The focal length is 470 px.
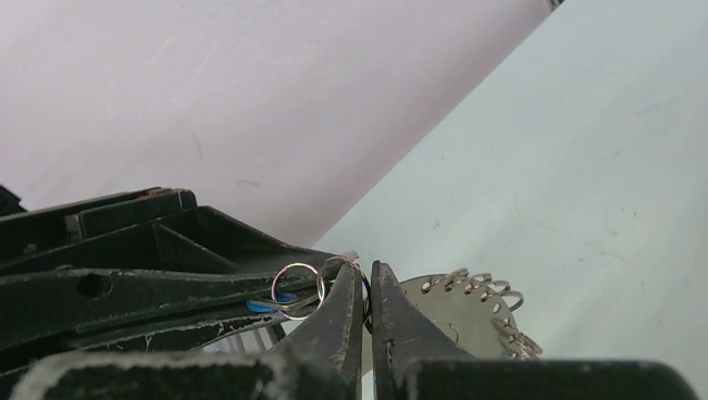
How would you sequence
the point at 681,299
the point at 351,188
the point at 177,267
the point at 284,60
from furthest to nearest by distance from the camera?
the point at 351,188
the point at 284,60
the point at 681,299
the point at 177,267

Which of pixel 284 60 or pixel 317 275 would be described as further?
pixel 284 60

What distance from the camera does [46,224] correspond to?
17.6 centimetres

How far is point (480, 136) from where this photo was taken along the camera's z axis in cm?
65.4

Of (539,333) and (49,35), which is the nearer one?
(539,333)

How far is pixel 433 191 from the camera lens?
0.64 metres

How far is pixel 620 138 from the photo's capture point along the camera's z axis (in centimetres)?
49.9

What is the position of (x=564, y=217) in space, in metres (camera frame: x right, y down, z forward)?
(0.218, 0.019, 0.474)

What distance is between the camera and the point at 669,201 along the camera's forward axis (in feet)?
1.36

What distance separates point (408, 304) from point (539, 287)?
1.236 ft

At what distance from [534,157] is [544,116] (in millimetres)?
74

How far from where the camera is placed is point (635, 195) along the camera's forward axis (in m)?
0.44

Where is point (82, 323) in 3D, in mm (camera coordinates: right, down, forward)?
(-84, 38, 145)

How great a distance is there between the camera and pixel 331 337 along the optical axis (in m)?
0.09

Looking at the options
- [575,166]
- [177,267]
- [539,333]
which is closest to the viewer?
[177,267]

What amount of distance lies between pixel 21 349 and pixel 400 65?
69.0 centimetres

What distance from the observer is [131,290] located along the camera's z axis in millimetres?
149

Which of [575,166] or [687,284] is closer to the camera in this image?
[687,284]

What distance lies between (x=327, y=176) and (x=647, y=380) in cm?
74.4

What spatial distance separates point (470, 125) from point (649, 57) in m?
0.23

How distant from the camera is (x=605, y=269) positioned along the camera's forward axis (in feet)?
1.34

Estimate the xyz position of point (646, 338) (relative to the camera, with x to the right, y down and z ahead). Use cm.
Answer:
(22.9, 10.8, 35.0)

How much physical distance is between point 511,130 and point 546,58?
14.9cm
